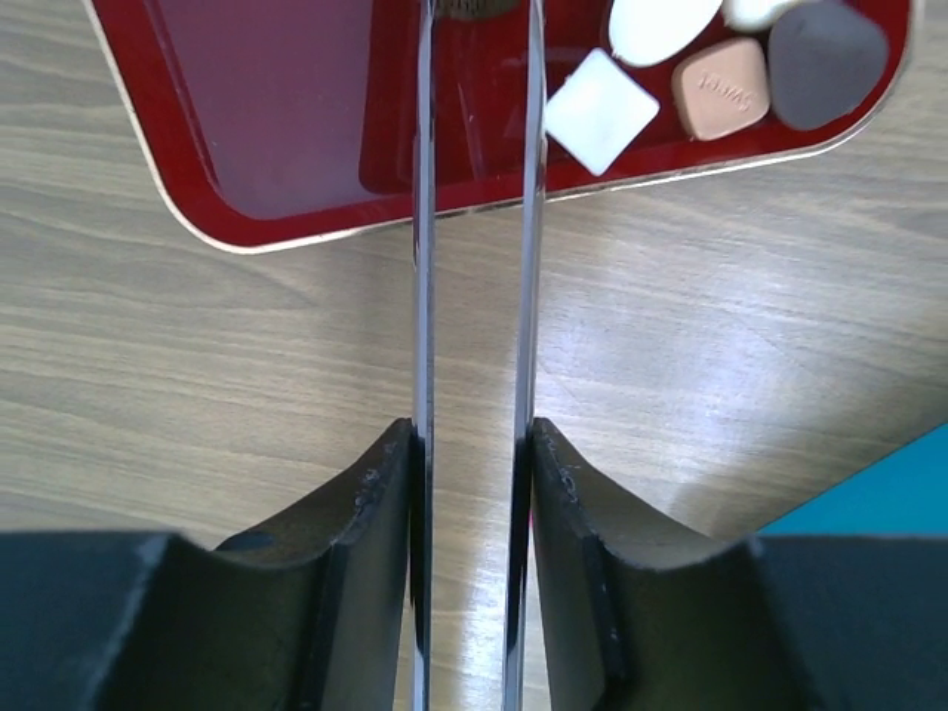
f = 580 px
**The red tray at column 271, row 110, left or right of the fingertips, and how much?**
Left: 72 millimeters.

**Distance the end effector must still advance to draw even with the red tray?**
118 millimeters.

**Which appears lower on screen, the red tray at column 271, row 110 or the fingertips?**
The fingertips.

